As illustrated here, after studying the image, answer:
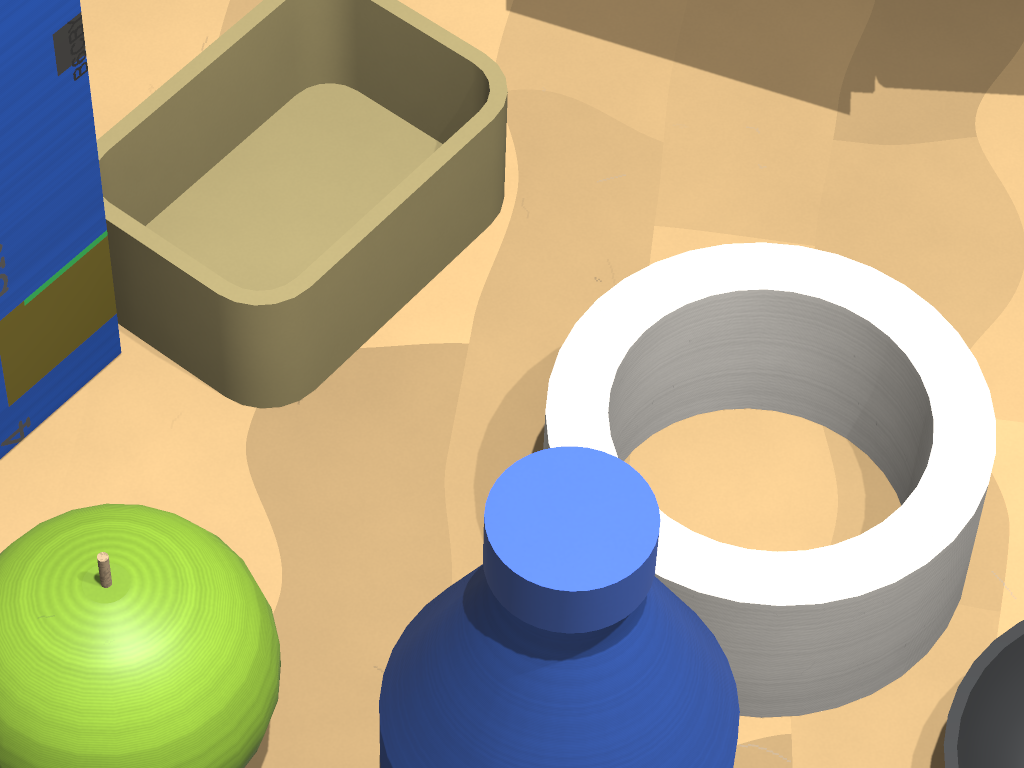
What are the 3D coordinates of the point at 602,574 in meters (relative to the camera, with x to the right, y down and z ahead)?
(0.015, 0.032, 0.548)

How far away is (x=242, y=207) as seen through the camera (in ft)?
2.803

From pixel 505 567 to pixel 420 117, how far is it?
335mm

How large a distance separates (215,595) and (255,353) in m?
0.104

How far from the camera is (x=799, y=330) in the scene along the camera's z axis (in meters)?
0.795

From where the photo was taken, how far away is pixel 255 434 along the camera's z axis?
81.4 centimetres

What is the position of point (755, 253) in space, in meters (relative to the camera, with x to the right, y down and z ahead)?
(0.059, -0.032, 0.791)

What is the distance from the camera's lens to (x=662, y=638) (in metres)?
0.577

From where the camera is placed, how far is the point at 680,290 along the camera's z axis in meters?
0.783

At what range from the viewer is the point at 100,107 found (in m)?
0.878

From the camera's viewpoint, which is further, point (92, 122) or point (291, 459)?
point (291, 459)

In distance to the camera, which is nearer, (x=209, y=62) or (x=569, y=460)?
(x=569, y=460)

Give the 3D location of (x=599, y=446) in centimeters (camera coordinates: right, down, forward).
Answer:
(2.0, 1.4, 75.5)

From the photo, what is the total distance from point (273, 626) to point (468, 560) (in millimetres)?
76

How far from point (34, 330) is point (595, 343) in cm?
13.6

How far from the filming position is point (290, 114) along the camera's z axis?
2.869ft

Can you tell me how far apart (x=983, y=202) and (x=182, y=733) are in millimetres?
283

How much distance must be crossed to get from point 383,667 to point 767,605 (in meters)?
0.100

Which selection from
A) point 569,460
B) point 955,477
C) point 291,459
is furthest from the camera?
point 291,459

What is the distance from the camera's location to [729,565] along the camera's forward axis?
73.6 centimetres

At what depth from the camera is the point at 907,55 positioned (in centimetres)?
89.7

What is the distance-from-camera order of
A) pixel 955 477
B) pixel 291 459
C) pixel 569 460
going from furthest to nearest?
1. pixel 291 459
2. pixel 955 477
3. pixel 569 460
